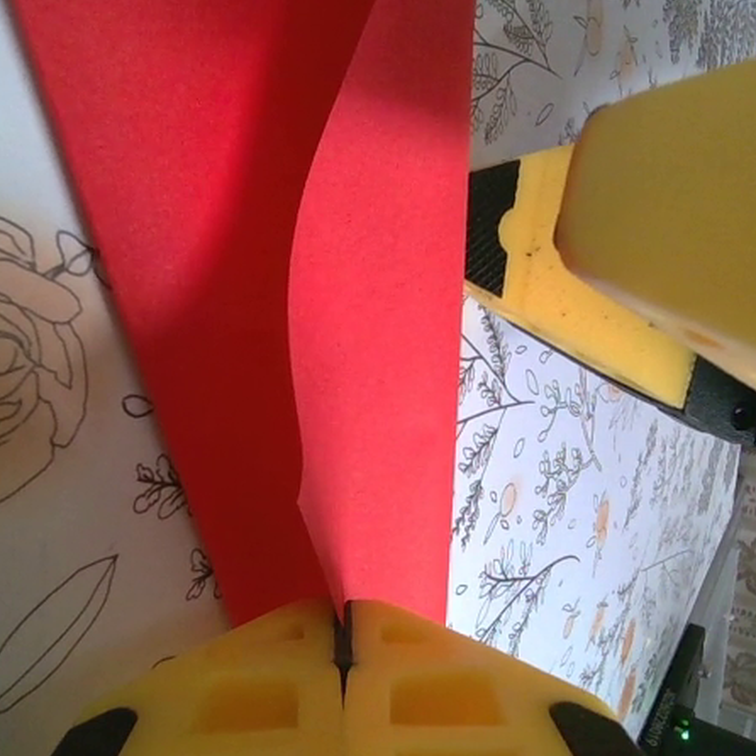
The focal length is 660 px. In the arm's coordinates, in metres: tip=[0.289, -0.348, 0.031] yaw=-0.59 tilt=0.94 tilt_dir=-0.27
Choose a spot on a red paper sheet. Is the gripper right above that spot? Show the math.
Red paper sheet: at (194, 94)
Going straight down, the gripper lands at: (297, 614)
Offset right in the picture ~ -0.015 m
Offset up in the picture ~ 0.071 m
Picture right, in the arm's axes = (cos(yaw), sin(yaw)) = (cos(-0.59), sin(-0.59)) = (0.831, -0.556)
Picture up, in the arm's axes = (-sin(yaw), cos(yaw)) = (0.556, 0.831)
Move = offset right * picture right + offset up * picture up = -0.015 * (0.831, -0.556) + 0.071 * (0.556, 0.831) = (0.027, 0.067) m
Target = tip + move = (0.289, -0.348) + (0.027, 0.067) = (0.316, -0.281) m
Distance to move = sqrt(0.027**2 + 0.067**2) = 0.072 m
Lined up (within 0.02 m)? 0.072 >= 0.02, so no
